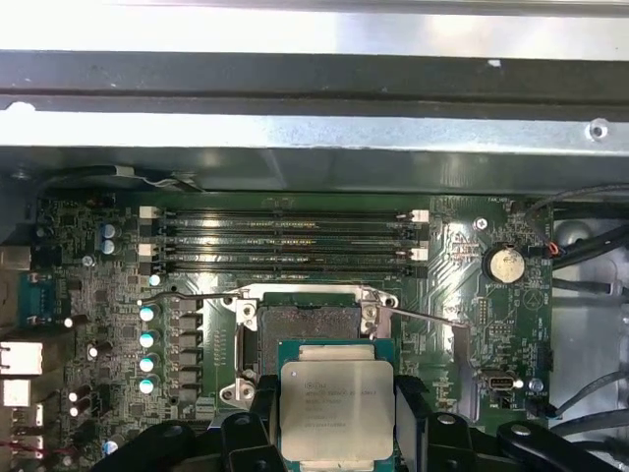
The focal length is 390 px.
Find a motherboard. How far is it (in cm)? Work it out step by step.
Location: (171, 294)
Opposite edges: (20, 330), (549, 330)
Size in pixels = 549 − 20 = 529 px
Physical size ≈ 30.3 cm
Distance = focal length × physical size / size in pixels = 390 × 30.3 / 529 = 22.3 cm
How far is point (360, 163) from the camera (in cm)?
14.6
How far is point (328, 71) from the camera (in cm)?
7.6
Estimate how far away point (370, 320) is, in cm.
22.1
